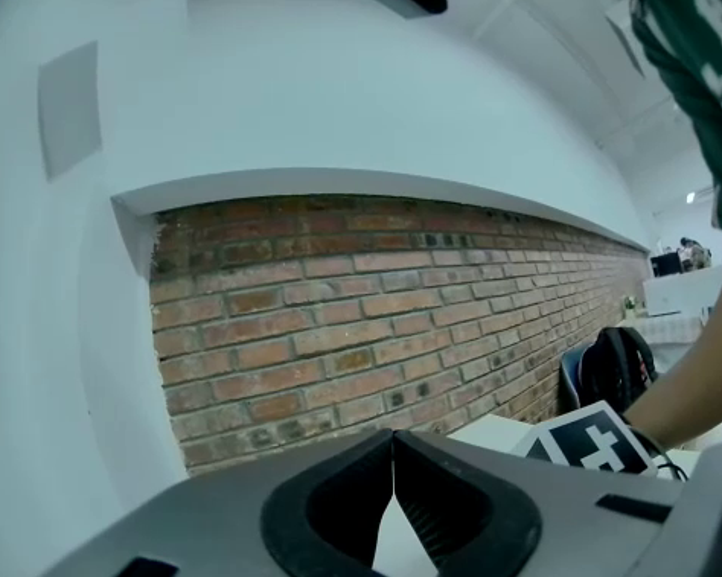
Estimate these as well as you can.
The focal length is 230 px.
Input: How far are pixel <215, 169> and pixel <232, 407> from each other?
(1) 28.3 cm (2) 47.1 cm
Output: (2)
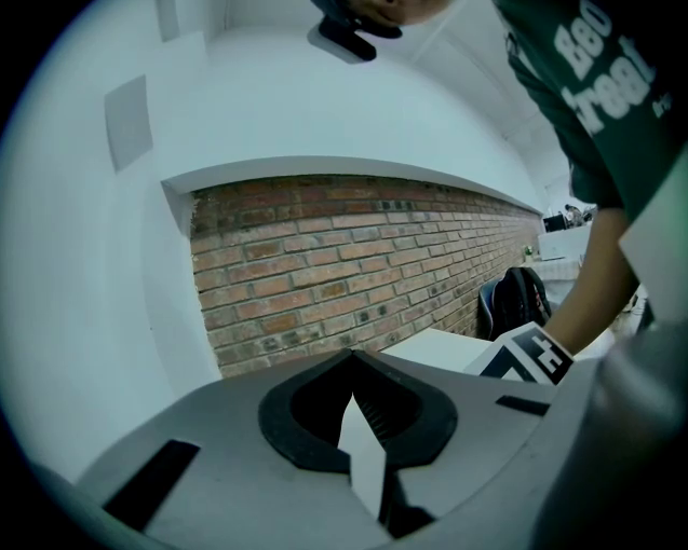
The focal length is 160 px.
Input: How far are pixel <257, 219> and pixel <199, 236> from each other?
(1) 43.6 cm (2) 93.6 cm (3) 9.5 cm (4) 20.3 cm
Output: (4)
